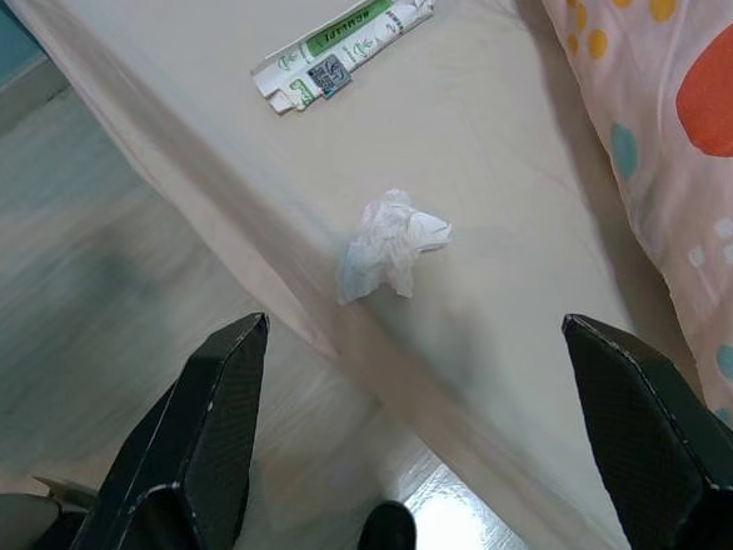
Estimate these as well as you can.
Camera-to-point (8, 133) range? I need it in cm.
93.0
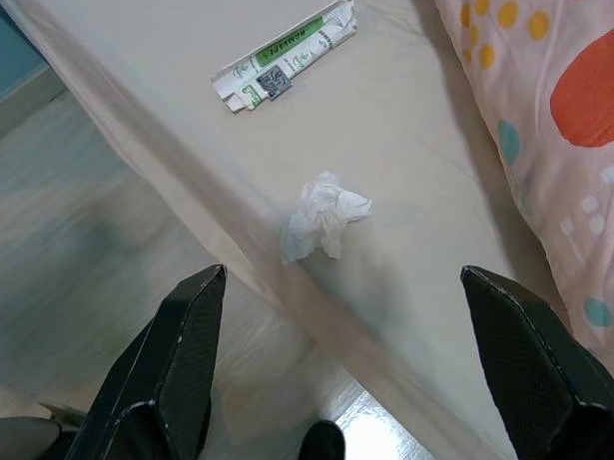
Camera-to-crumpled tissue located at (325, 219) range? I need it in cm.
30.2
